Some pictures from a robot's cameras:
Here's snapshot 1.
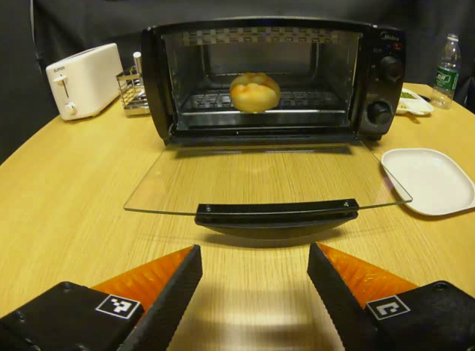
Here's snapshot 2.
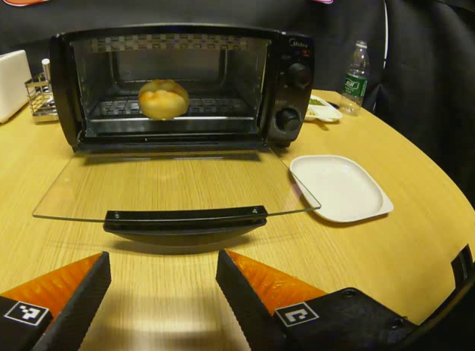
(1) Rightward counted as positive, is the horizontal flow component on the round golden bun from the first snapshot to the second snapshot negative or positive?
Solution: negative
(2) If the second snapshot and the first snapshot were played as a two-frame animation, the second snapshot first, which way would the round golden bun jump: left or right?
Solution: right
